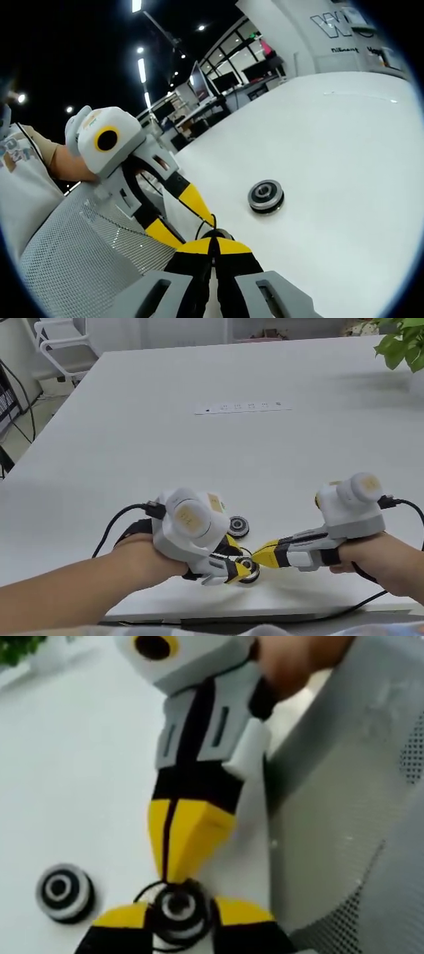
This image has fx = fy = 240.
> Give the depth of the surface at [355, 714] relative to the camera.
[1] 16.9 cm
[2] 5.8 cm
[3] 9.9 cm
[1] 16.9 cm
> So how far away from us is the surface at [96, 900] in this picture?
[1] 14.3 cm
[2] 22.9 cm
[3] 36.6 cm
[1] 14.3 cm
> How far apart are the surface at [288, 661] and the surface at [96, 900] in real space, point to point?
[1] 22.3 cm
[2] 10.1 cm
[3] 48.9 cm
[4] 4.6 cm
[1] 22.3 cm
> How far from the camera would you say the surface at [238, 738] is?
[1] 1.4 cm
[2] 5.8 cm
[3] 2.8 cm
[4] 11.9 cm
[4] 11.9 cm
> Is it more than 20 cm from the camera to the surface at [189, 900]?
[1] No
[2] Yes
[1] No
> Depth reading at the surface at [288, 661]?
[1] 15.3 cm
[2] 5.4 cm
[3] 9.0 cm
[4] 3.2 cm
[1] 15.3 cm
